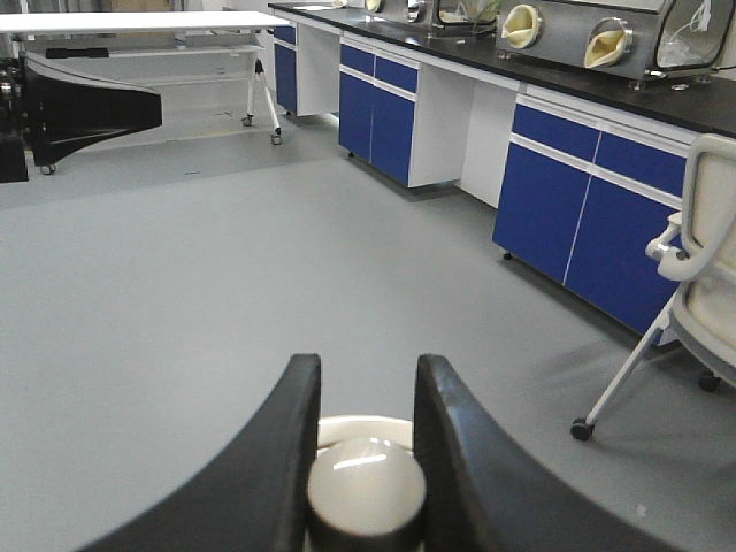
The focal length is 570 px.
Which one is deeper in the image, the spot at (x=200, y=23) or the chair at (x=707, y=253)? Tell me briefly.
Probably the spot at (x=200, y=23).
Quick one: depth of the spot at (x=538, y=215)? Tell me briefly.
Around 6.8 feet.
Quick one: the spot at (x=549, y=59) nearer the lens than the spot at (x=528, y=492)? (Y/N)
N
The spot at (x=627, y=260) is how far from the camera? Tell me briefly.
Approximately 5.9 feet.
What's the depth of the spot at (x=552, y=290) in this frame? Tell me briefly.
7.2 feet, roughly.
What's the range from the camera to the spot at (x=395, y=270)? Answer in a sentence.
The spot at (x=395, y=270) sits about 7.4 feet away.
